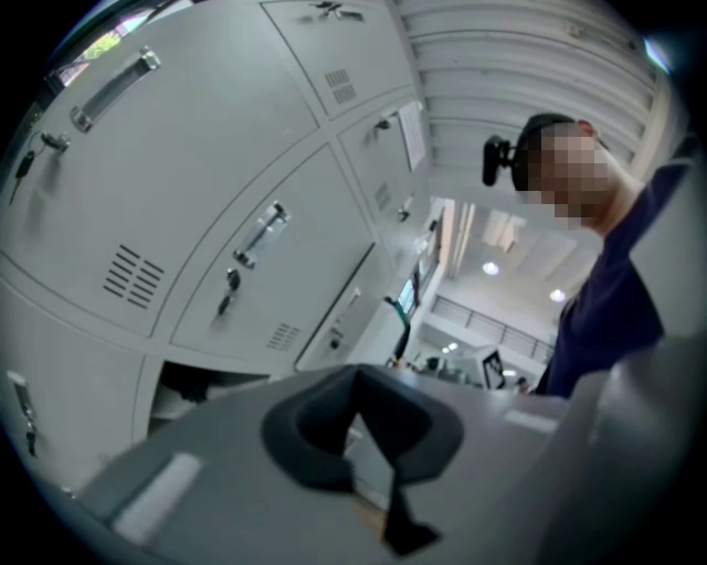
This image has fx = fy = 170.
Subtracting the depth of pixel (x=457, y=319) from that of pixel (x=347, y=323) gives -4.47 meters.
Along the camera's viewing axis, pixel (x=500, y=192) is 1.02 meters out.
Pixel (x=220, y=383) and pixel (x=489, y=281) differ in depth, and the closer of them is pixel (x=220, y=383).
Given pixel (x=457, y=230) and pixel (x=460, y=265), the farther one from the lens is pixel (x=460, y=265).
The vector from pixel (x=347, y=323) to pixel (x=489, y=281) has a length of 6.07 meters.
